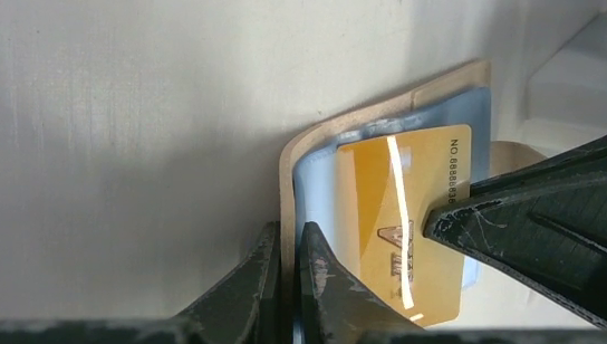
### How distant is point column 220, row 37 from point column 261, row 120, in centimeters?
2.7 cm

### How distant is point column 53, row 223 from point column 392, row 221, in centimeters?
11.2 cm

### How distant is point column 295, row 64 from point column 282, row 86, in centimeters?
0.8 cm

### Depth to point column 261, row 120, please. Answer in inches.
5.5 in

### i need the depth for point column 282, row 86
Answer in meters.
0.141 m

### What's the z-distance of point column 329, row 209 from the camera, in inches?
6.4 in

